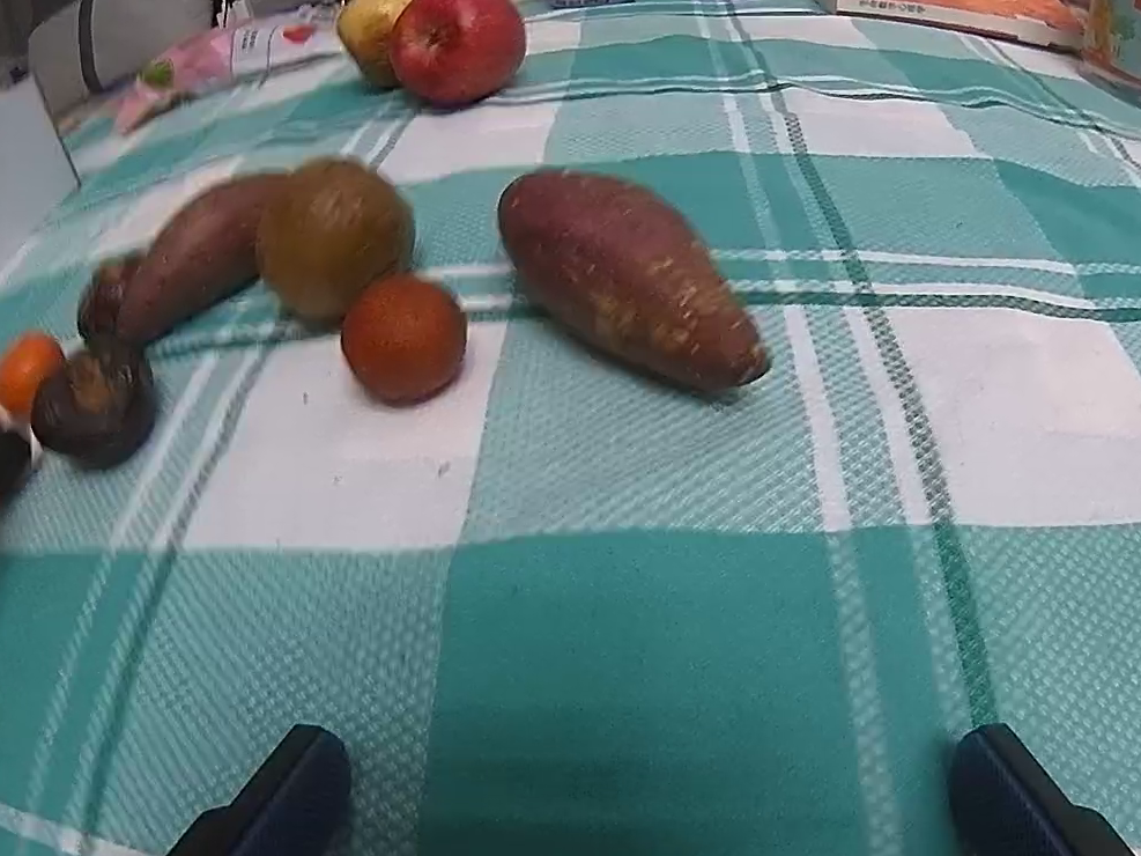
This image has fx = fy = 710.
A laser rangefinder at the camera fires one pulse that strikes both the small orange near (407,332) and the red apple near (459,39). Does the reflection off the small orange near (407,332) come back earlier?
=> yes
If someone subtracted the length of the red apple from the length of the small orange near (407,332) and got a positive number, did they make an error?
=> yes
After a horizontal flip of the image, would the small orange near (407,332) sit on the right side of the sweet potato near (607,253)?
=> yes
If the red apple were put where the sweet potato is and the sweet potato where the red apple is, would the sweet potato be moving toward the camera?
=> no
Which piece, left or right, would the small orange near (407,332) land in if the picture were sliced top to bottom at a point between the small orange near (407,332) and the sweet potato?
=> left
